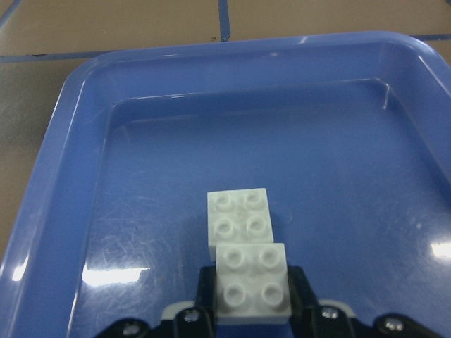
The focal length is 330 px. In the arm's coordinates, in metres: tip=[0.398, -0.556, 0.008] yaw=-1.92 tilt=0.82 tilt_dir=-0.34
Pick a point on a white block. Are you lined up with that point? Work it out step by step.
White block: at (252, 293)
Spot straight below the gripper: (251, 286)
Gap right in the picture ≈ 0.000 m
Gap up in the picture ≈ -0.009 m
Picture right, in the arm's axes = (cos(yaw), sin(yaw)) = (cos(-1.92), sin(-1.92)) = (-0.342, -0.940)
Picture up, in the arm's axes = (-sin(yaw), cos(yaw)) = (0.940, -0.342)
Move = gap right * picture right + gap up * picture up = 0.000 * (-0.342, -0.940) + (-0.009) * (0.940, -0.342) = (-0.008, 0.003) m
Goal = tip + move = (0.398, -0.556) + (-0.008, 0.003) = (0.390, -0.553) m
Distance to move = sqrt((-0.008)^2 + 0.003^2) = 0.009 m
Lined up (within 0.02 m)? 0.009 < 0.02, so yes
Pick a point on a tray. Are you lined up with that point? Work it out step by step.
Tray: at (334, 122)
Spot straight below the gripper: (251, 286)
Gap right in the picture ≈ 0.067 m
Gap up in the picture ≈ 0.117 m
Picture right, in the arm's axes = (cos(yaw), sin(yaw)) = (cos(-1.92), sin(-1.92)) = (-0.342, -0.940)
Picture up, in the arm's axes = (-sin(yaw), cos(yaw)) = (0.940, -0.342)
Move = gap right * picture right + gap up * picture up = 0.067 * (-0.342, -0.940) + 0.117 * (0.940, -0.342) = (0.087, -0.103) m
Goal = tip + move = (0.398, -0.556) + (0.087, -0.103) = (0.485, -0.659) m
Distance to move = sqrt(0.087^2 + (-0.103)^2) = 0.135 m
Lined up (within 0.02 m)? 0.135 >= 0.02, so no
